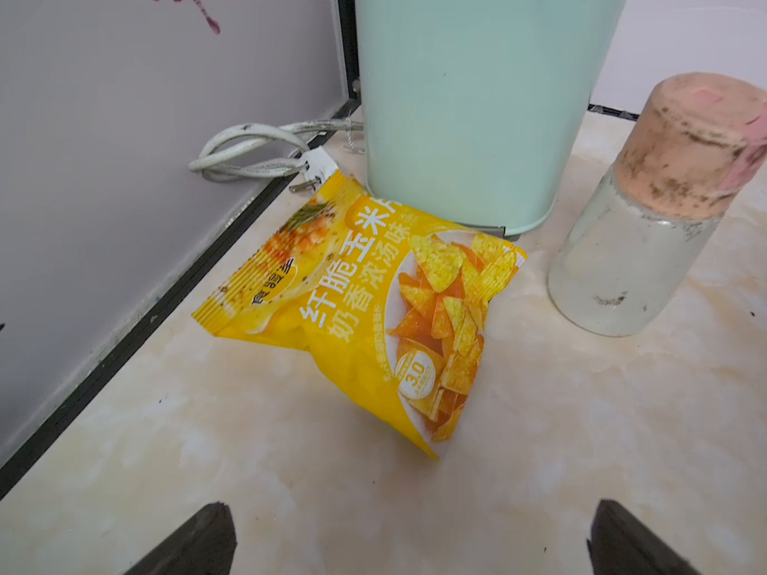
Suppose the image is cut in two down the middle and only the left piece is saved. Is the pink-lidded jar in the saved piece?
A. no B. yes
A
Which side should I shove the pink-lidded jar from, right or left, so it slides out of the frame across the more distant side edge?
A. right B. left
A
